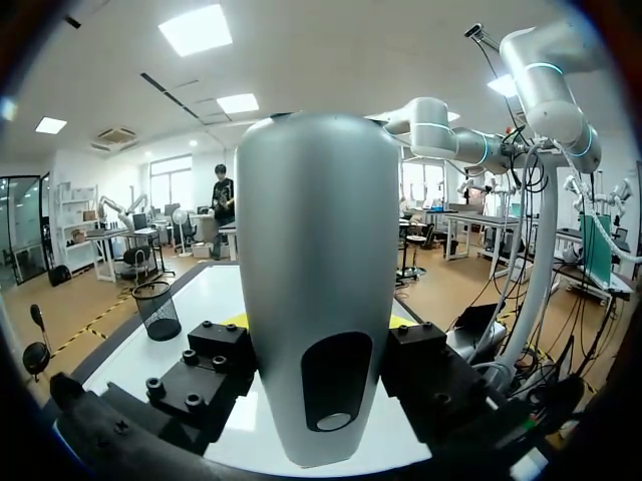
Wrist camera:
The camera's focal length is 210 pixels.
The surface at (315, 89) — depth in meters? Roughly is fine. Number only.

2.6

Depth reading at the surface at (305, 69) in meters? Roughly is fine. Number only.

2.0

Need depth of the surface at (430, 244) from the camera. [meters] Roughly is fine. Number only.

3.9

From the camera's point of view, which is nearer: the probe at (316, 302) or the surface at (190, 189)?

probe at (316, 302)

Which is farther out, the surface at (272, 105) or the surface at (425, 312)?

surface at (272, 105)

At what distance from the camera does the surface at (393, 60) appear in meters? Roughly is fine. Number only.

1.7

